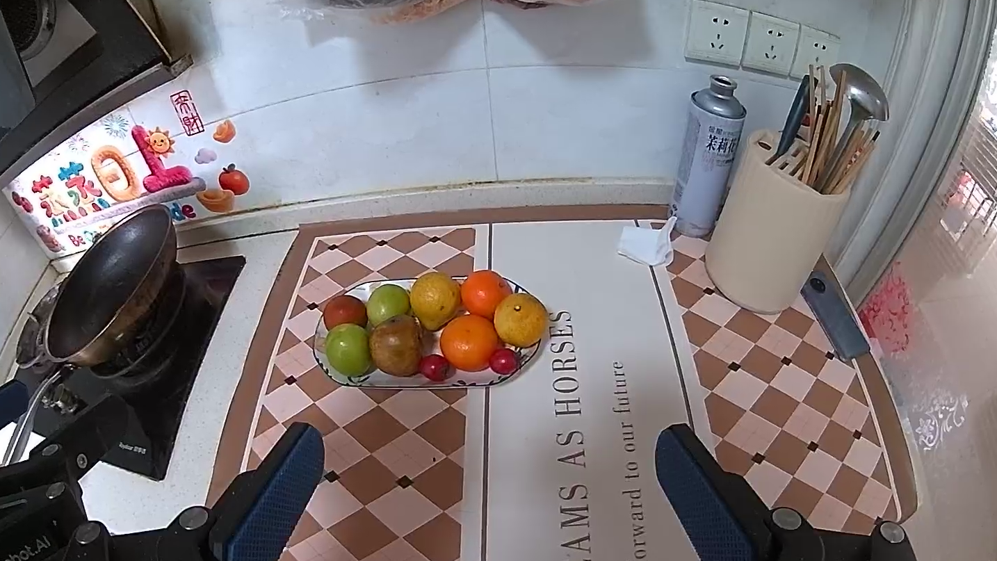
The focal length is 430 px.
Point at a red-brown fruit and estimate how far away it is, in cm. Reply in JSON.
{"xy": [345, 312], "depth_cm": 48.3}
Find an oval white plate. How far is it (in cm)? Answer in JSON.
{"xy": [345, 379], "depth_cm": 46.7}
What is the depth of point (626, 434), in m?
0.422
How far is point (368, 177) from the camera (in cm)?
62.9
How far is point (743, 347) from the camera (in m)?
0.471
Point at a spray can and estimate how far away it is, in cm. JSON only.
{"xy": [706, 156], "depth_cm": 48.9}
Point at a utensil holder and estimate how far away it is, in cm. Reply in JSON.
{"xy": [776, 224], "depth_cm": 40.0}
